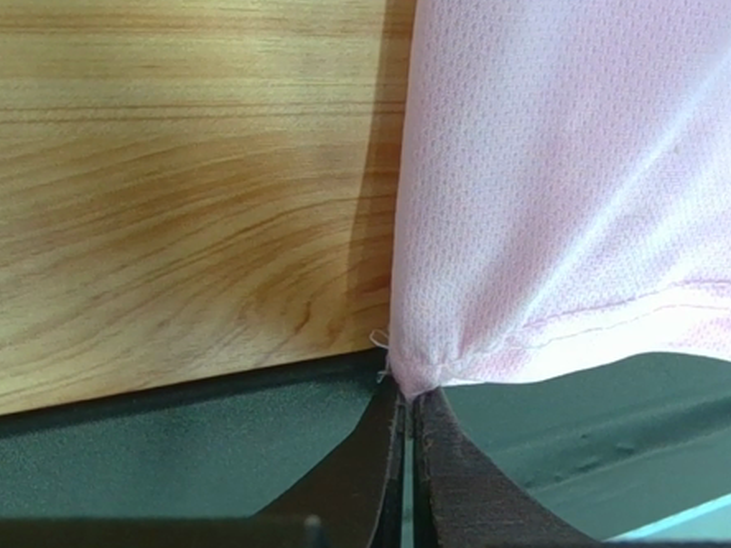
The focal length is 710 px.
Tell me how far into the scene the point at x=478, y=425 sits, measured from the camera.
17.4 centimeters
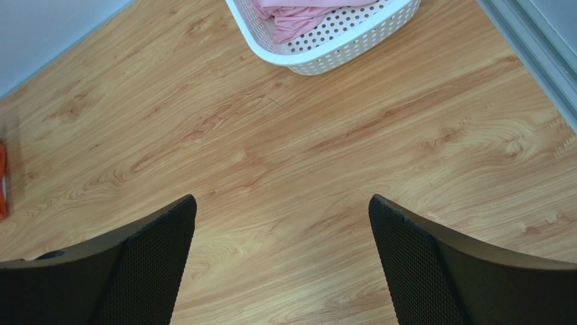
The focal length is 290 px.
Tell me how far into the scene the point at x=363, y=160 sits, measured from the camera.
35.7 centimeters
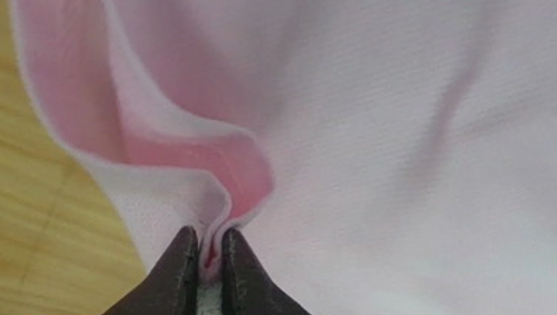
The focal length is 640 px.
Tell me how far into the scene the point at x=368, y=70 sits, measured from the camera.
15.1 centimeters
